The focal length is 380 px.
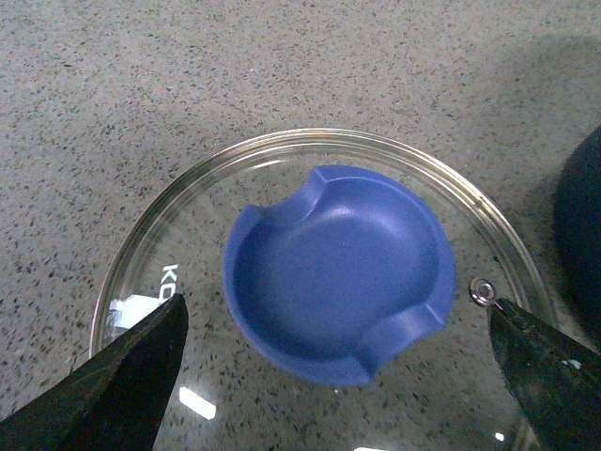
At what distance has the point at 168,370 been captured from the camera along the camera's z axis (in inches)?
3.55

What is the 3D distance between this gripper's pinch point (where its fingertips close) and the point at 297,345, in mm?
17

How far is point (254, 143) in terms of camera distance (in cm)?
17.5

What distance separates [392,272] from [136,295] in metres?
0.099

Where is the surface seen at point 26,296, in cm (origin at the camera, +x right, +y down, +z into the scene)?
(-10.6, 2.5, 14.5)

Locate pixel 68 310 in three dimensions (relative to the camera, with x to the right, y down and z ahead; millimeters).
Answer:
(-88, 30, 142)

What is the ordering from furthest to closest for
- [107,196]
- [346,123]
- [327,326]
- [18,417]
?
[346,123] → [107,196] → [327,326] → [18,417]

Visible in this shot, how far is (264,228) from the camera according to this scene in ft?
0.336

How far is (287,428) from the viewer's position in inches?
4.90

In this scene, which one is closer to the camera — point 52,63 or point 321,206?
point 321,206

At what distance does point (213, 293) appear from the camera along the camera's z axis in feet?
0.475

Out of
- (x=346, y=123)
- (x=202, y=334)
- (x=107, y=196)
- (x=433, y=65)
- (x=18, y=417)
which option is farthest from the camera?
(x=433, y=65)

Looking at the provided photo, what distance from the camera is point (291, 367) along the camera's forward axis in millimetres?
83

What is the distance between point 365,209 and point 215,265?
0.073m

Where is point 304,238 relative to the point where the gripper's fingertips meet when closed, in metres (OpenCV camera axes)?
(-0.008, -0.019, 0.000)

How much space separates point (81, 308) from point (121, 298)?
16mm

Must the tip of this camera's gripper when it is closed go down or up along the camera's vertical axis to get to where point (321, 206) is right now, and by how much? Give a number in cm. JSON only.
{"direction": "up", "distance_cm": 2.8}

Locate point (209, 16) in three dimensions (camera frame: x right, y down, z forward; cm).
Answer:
(-5.6, -13.3, 23.1)

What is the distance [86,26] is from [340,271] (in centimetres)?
23.1

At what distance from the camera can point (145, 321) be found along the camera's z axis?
3.42 inches

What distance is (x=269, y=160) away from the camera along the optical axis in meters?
0.174

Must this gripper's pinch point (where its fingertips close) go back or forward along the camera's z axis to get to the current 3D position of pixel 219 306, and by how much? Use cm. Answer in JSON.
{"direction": "forward", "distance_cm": 4.1}

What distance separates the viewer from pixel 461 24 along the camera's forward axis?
232 mm

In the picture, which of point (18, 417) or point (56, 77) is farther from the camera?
point (56, 77)

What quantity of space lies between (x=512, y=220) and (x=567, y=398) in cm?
10.6

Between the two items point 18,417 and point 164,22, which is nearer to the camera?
point 18,417

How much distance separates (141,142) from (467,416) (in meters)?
0.181
